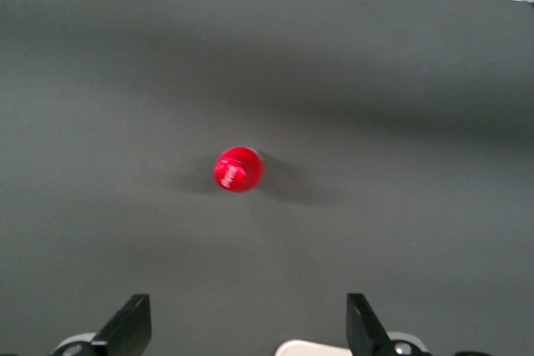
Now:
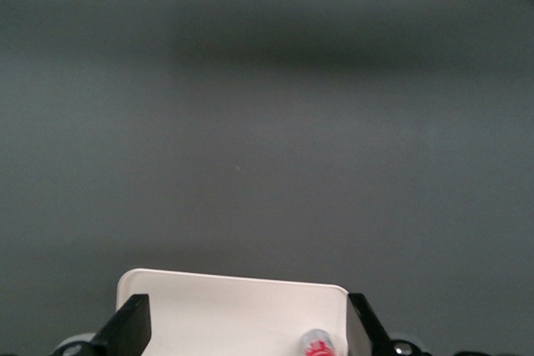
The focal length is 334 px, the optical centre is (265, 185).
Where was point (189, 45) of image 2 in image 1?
[387, 116]
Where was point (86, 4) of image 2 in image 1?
[285, 67]
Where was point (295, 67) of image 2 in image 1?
[494, 147]
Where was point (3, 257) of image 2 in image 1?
[175, 318]
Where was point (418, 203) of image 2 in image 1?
out of view
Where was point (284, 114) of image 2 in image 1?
[476, 195]
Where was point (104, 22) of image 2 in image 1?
[302, 86]
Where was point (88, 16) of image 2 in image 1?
[286, 79]
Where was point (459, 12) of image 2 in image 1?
out of view
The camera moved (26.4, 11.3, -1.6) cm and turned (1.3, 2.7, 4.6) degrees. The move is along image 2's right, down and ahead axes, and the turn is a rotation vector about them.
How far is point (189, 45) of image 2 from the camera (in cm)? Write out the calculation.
In image 1: (387, 116)
Lens distortion: small
Corrected for the turn = (387, 116) rotated by (-1.3, -2.7, -4.6) degrees = (363, 116)
Shift in x = 363 − 189 = 174 px
Pixels from centre = 363 − 265 = 98 px
Depth = (focal length × move right − pixels from centre × move ahead) ÷ shift = (334 × 26.4 − 98 × (-1.6)) ÷ 174 = (8817.6 − (-156.8)) ÷ 174 = 8974.4 ÷ 174 = 51.6 cm
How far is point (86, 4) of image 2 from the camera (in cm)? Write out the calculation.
In image 1: (285, 67)
Lens distortion: small
Corrected for the turn = (285, 67) rotated by (-1.3, -2.7, -4.6) degrees = (260, 75)
Shift in x = 260 − 86 = 174 px
Pixels from centre = 260 − 265 = -5 px
Depth = (focal length × move right − pixels from centre × move ahead) ÷ shift = (334 × 26.4 − (-5) × (-1.6)) ÷ 174 = (8817.6 − 8) ÷ 174 = 8809.6 ÷ 174 = 50.6 cm
